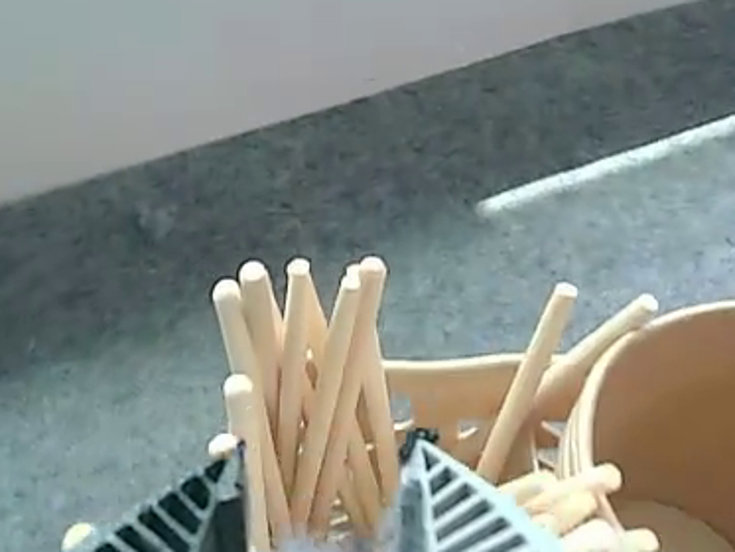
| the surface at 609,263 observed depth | 441 millimetres |
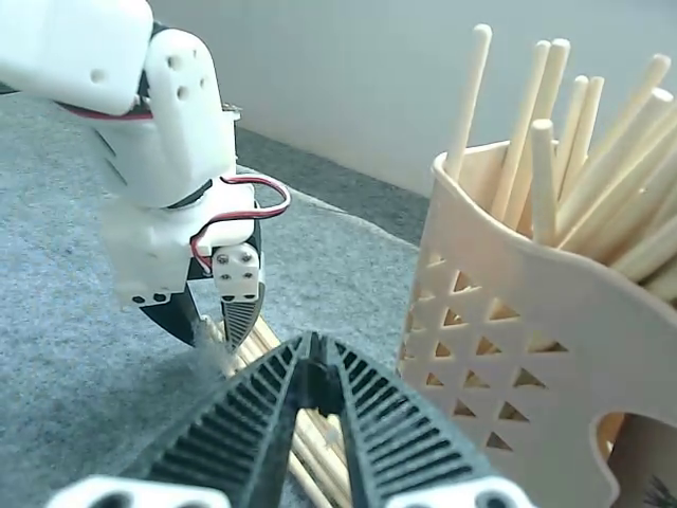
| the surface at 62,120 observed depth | 538 millimetres |
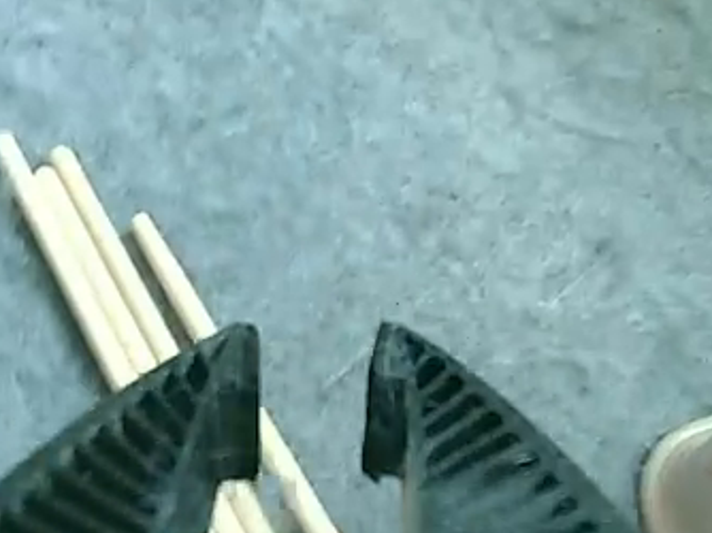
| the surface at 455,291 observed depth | 240 millimetres |
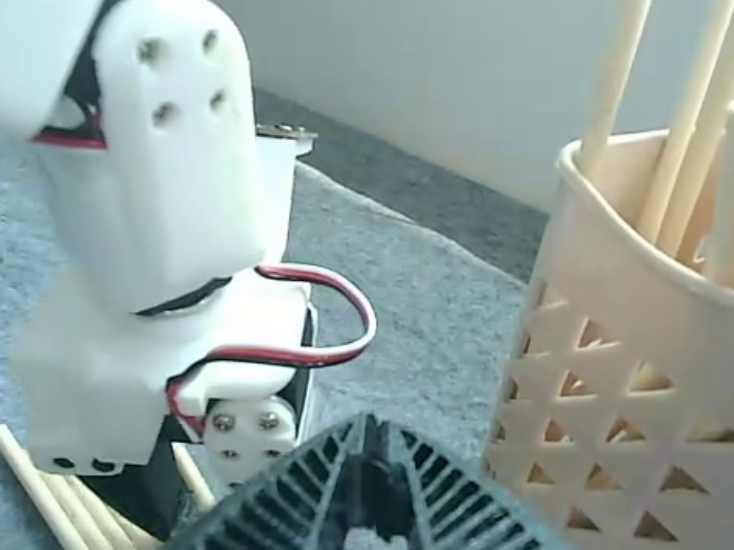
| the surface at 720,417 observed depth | 127 millimetres |
